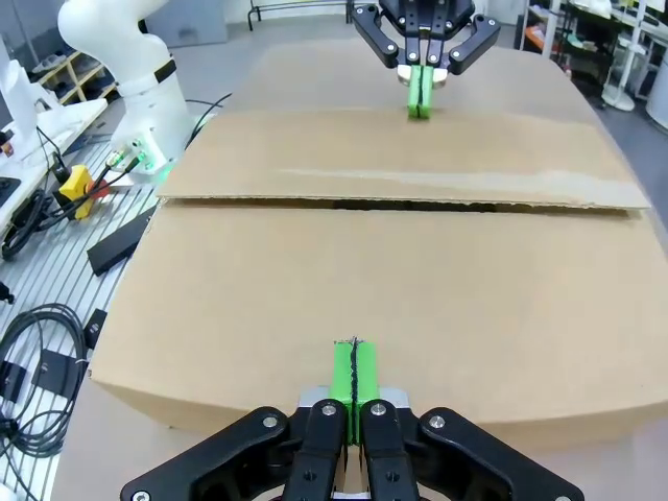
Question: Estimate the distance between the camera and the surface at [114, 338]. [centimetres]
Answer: 17.8 cm

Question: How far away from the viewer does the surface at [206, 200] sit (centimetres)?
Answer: 22.5 cm

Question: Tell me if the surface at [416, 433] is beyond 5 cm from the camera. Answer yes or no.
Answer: yes

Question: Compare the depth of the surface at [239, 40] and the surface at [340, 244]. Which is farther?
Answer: the surface at [239, 40]

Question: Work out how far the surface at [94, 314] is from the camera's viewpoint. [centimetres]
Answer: 46.9 cm

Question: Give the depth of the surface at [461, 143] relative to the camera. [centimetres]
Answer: 25.1 cm

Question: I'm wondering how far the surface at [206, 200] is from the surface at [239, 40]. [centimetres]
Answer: 353.0 cm

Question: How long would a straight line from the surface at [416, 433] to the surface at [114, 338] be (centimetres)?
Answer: 16.4 cm

